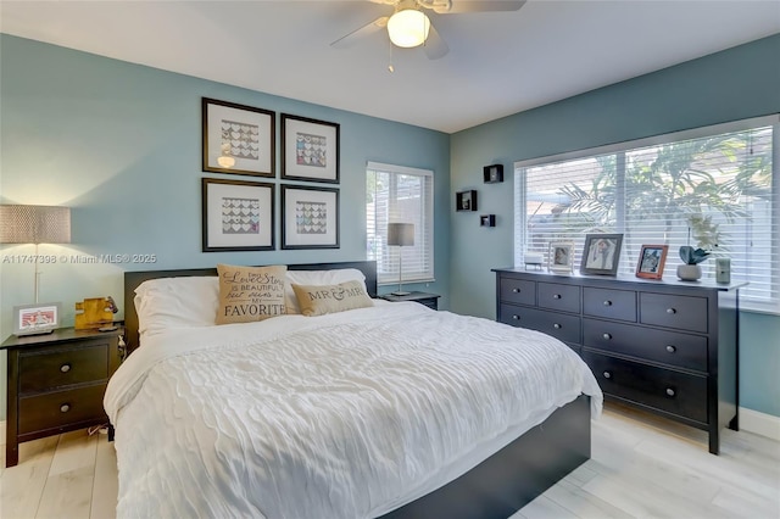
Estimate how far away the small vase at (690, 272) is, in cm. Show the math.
Endpoints: (676, 272), (702, 272)
Actual span ≈ 17.0 cm
Span in pixels = 702 − 676 = 26 px
Focal length ≈ 380 px
Depth = focal length × actual span ÷ span in pixels = 380 × 17.0 ÷ 26 = 248.5 cm
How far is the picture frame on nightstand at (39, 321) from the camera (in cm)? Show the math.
Endpoints: (15, 321), (59, 317)
Actual span ≈ 27.8 cm
Span in pixels = √((59 − 15)² + (321 − 317)²) = 44 px
Depth = focal length × actual span ÷ span in pixels = 380 × 27.8 ÷ 44 = 240.1 cm
